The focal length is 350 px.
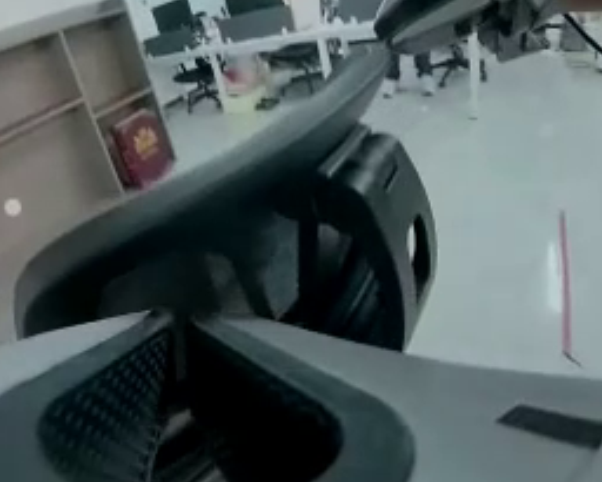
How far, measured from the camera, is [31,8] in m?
0.653

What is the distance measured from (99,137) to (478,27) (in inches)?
37.90

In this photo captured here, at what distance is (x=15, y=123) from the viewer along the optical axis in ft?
2.391

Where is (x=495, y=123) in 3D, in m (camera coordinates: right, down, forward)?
(1.441, -0.759, 2.526)

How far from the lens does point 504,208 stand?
187.6cm

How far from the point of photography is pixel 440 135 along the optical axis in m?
2.523

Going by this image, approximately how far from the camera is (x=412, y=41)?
1.038 ft

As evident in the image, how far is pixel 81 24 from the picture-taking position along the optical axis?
77.7cm

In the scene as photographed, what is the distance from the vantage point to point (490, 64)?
342.8cm

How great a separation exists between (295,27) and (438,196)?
1.763m

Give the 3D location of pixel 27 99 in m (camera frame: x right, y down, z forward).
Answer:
(-0.754, -0.369, 0.739)

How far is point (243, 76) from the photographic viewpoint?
11.310 ft

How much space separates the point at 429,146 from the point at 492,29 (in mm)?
2240

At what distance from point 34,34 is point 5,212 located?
538 millimetres

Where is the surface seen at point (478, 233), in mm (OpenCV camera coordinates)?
(847, -6, 1773)

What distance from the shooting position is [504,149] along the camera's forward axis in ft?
7.405

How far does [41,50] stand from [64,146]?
31.2 cm

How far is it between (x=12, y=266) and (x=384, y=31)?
1013mm
